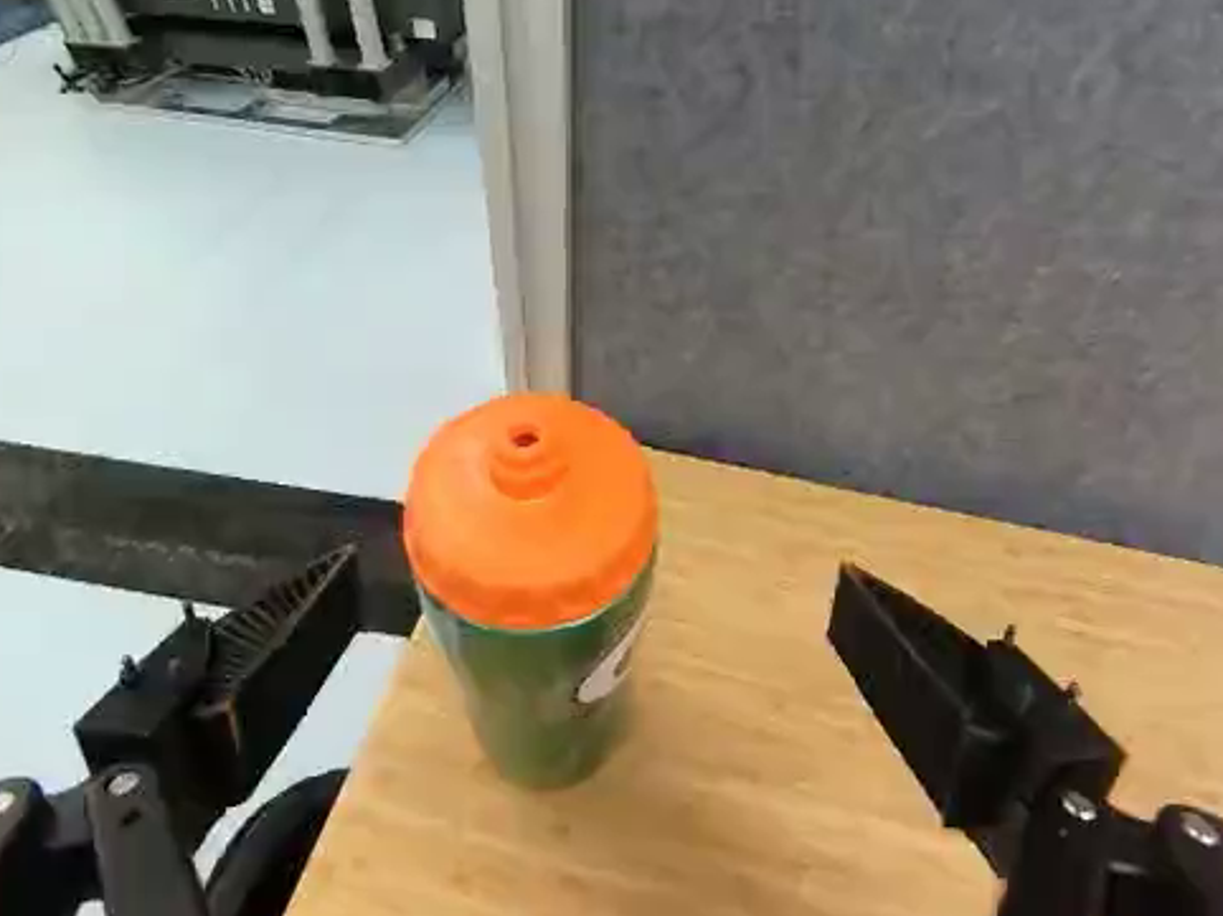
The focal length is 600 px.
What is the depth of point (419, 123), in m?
2.39
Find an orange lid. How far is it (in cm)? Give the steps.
Location: (529, 523)
Opposite edges: (404, 511), (655, 511)
Size in pixels = 655 − 404 = 251 px
Actual size ≈ 6.7 cm
Distance from the camera = focal length × actual size / size in pixels = 600 × 6.7 / 251 = 16.0 cm
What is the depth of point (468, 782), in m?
0.30
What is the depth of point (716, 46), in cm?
26.3
